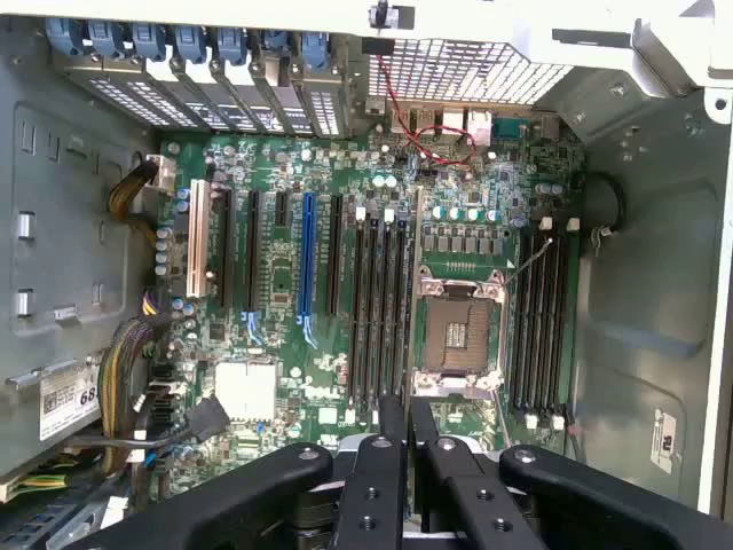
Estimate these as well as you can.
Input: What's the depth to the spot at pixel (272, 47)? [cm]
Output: About 22.1 cm.
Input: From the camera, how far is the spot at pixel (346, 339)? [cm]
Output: About 34.3 cm.
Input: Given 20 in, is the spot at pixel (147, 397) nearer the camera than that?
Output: yes
